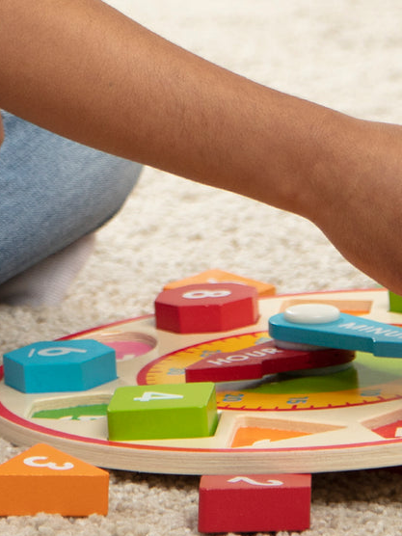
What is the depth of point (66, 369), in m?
1.35
